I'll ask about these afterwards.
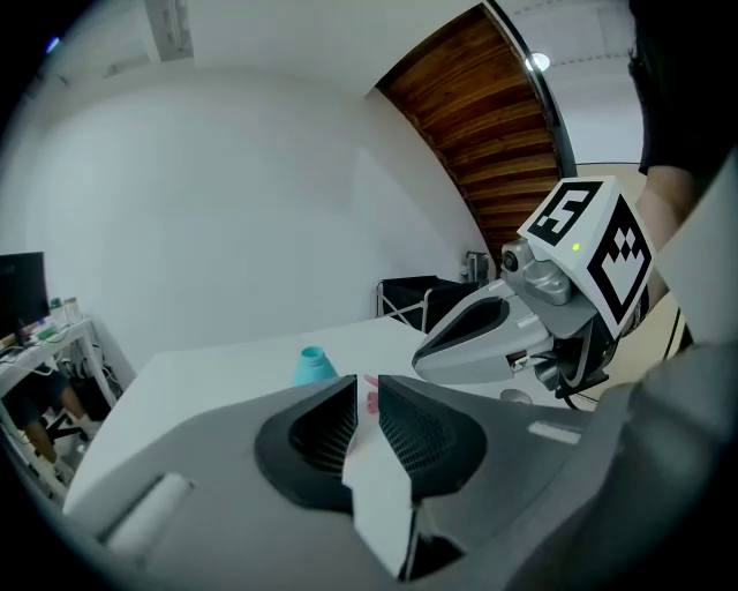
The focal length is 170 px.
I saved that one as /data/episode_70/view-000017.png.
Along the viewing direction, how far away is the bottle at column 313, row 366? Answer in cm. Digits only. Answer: 14.8
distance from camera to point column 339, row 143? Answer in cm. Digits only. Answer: 101.9
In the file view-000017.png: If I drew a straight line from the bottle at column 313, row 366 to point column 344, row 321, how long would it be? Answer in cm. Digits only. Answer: 116.0
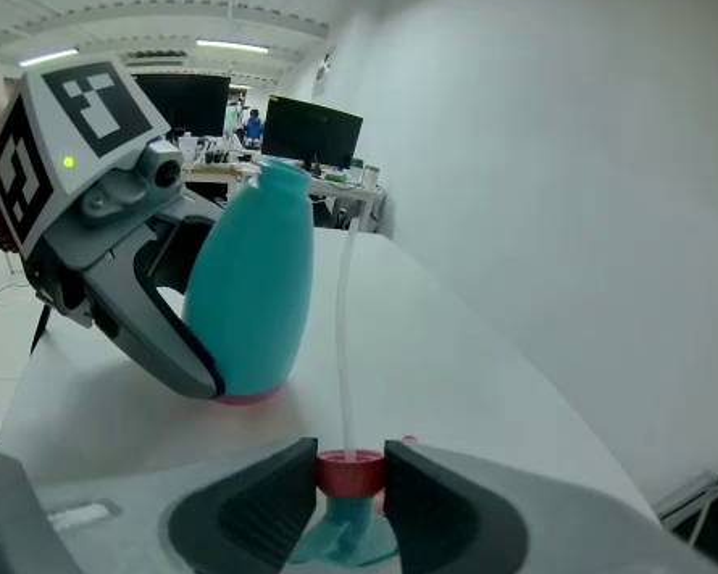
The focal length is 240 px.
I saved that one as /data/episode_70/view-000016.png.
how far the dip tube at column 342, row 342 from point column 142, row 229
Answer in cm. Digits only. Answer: 19.9
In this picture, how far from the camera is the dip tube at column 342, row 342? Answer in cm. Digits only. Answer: 25.1
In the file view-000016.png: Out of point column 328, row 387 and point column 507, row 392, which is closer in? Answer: point column 328, row 387
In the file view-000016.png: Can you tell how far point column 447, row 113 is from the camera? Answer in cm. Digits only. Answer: 117.5
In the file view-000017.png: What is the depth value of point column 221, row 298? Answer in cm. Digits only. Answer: 84.9
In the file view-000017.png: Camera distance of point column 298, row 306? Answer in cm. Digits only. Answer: 109.6
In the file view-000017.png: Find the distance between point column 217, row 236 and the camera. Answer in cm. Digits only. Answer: 77.2
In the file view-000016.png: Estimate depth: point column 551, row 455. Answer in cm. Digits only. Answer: 18.4
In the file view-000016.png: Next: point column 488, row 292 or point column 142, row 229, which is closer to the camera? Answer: point column 142, row 229
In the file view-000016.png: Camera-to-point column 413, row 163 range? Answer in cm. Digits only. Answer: 142.4
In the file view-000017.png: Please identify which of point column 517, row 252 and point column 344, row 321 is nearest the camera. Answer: point column 517, row 252
